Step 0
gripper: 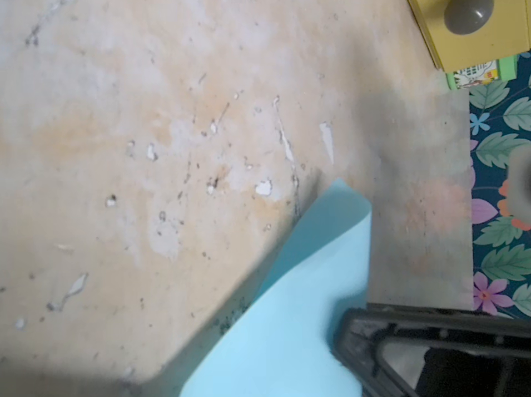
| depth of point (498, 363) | 150 mm. |
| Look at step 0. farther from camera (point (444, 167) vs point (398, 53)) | Point (444, 167). |
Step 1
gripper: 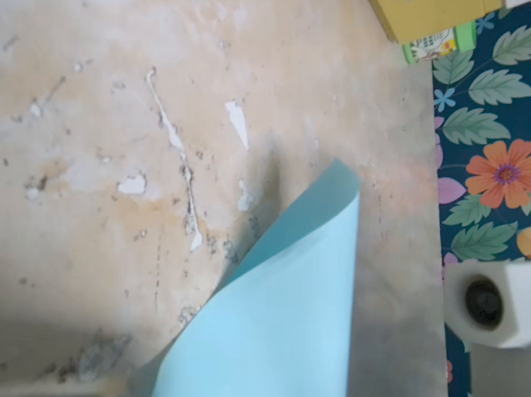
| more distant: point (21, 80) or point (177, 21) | Point (177, 21). |
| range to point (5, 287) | 70 mm. |
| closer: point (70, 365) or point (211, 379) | Point (70, 365). |
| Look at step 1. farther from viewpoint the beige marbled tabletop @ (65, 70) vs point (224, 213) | Point (224, 213). |
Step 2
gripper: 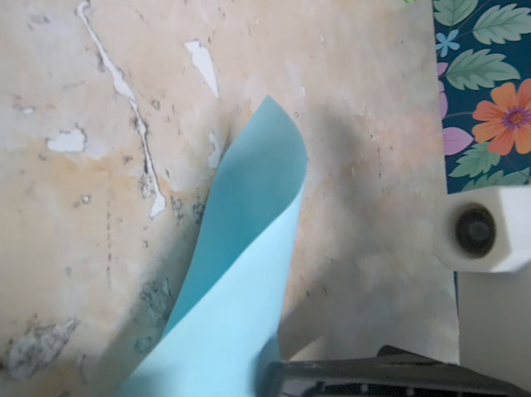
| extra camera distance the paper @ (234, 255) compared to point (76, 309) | 38 mm. |
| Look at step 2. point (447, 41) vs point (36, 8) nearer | Point (36, 8). |
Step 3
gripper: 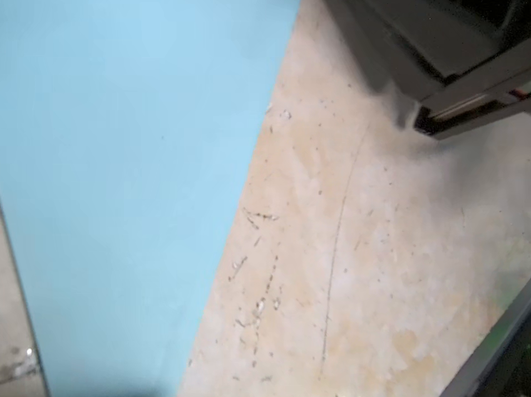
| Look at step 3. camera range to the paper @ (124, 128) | 92 mm. |
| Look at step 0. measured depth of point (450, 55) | 400 mm. |
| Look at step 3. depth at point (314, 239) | 152 mm. |
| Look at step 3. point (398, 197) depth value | 208 mm. |
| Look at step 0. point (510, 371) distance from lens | 142 mm. |
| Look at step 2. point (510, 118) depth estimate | 615 mm. |
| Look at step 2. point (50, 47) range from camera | 83 mm. |
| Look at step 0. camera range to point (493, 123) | 705 mm. |
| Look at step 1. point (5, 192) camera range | 73 mm. |
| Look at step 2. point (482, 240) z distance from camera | 172 mm. |
